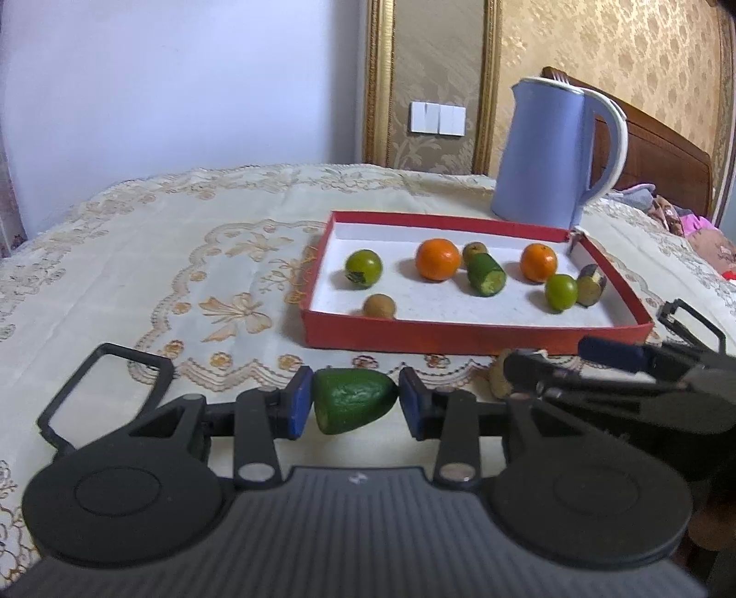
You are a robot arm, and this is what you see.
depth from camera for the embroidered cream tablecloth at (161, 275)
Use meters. approximately 0.327 meters
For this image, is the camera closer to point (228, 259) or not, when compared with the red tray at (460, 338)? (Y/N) N
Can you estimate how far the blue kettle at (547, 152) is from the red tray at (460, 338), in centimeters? approximately 34.5 centimeters
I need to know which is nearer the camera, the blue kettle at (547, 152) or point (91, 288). point (91, 288)
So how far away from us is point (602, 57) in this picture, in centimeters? approximately 87.4 centimeters
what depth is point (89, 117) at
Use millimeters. approximately 700 millimeters
